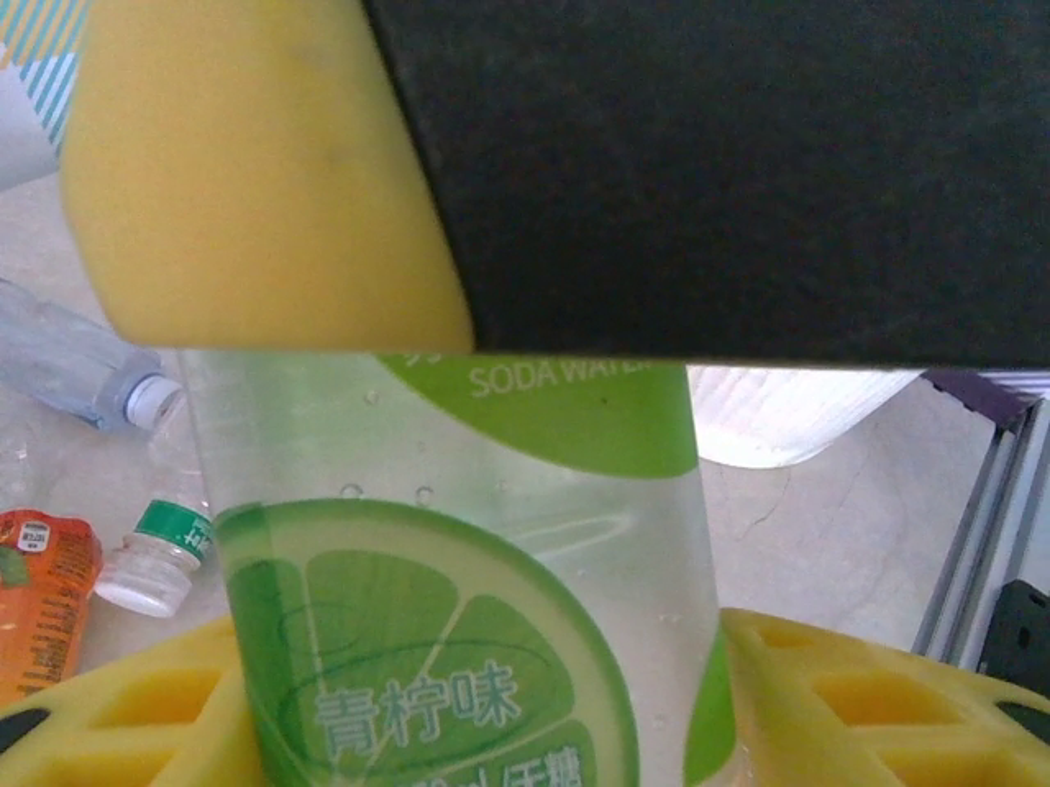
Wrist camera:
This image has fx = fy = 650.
How long is the white cap @ (155, 394) in actual size?
3.2cm
Exceeds 0.95cm in width: the white cap @ (155, 394)?
yep
The bottle @ (68, 361) to the orange label @ (50, 553), how far?
12.3cm
